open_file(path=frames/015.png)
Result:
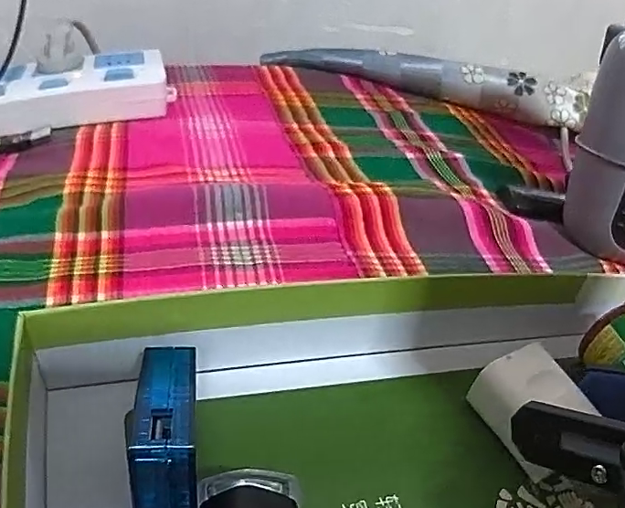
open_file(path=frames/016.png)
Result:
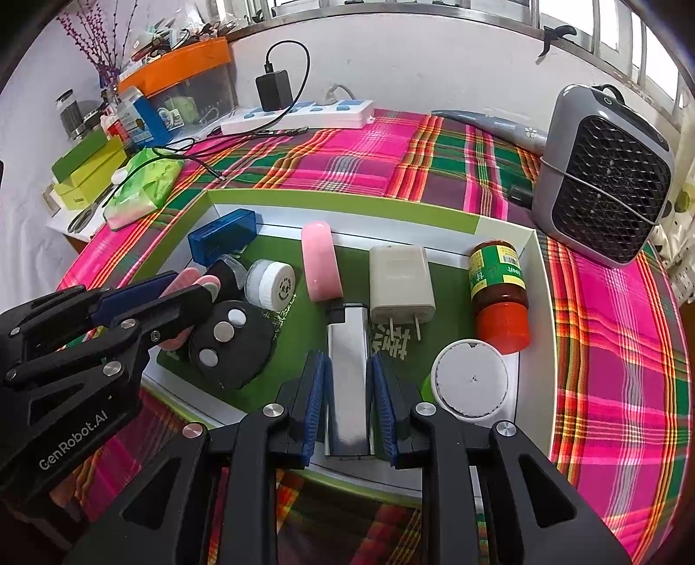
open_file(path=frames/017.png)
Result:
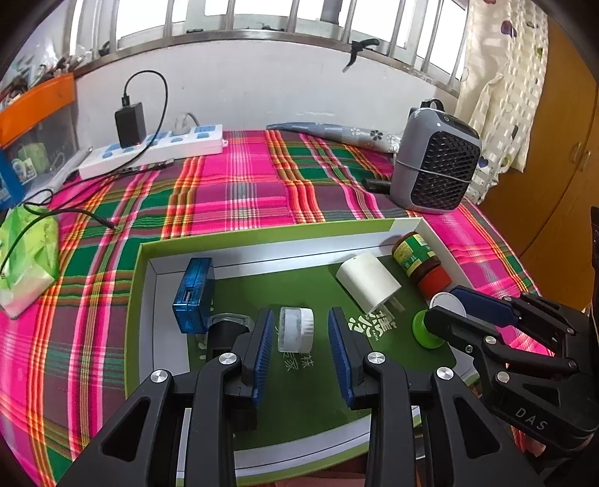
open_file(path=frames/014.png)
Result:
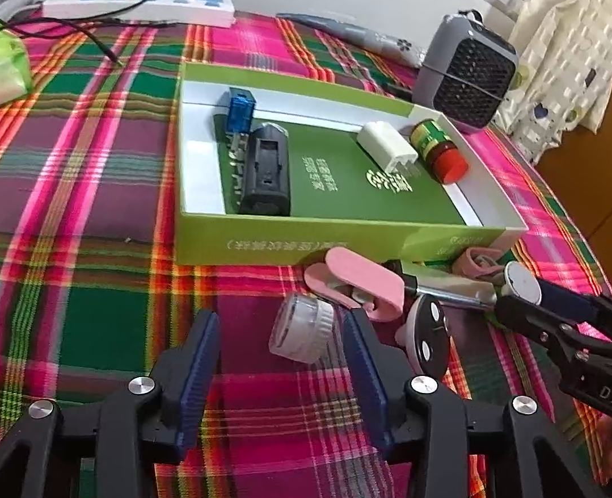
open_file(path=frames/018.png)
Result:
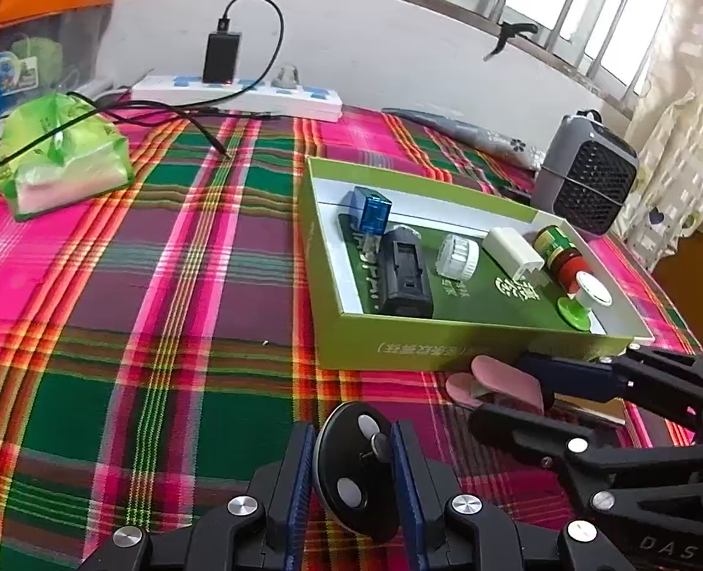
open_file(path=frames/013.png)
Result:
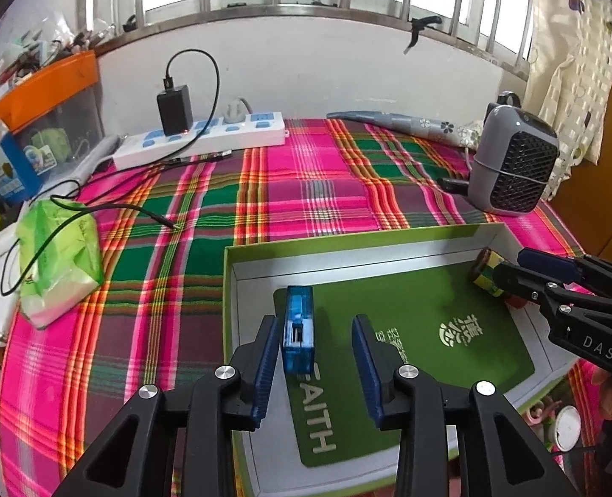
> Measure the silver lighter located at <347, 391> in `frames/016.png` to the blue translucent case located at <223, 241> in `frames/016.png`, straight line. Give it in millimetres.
124 mm.
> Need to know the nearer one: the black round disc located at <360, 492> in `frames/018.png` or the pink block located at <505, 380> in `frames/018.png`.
The black round disc.
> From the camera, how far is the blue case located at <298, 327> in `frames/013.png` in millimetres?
125 mm.
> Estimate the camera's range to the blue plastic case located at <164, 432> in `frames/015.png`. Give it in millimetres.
119 mm.
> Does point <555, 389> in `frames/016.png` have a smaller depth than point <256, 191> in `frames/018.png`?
Yes.
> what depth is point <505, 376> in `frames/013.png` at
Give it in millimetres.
131 mm.
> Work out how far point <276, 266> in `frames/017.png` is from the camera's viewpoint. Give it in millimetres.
177 mm.
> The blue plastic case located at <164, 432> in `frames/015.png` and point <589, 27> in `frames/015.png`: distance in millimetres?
741 mm.
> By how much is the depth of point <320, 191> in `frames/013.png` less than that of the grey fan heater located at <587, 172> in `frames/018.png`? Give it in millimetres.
81 mm.
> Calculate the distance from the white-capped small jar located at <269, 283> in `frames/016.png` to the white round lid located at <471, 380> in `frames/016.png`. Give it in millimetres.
102 mm.
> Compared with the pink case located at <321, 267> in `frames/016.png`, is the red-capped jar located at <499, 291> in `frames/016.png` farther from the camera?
No.
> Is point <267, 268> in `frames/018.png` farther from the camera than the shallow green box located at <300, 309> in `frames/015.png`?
Yes.
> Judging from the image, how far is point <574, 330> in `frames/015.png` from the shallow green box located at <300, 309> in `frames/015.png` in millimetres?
127 mm.
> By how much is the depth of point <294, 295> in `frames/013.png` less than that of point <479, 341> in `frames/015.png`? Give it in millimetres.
62 mm.
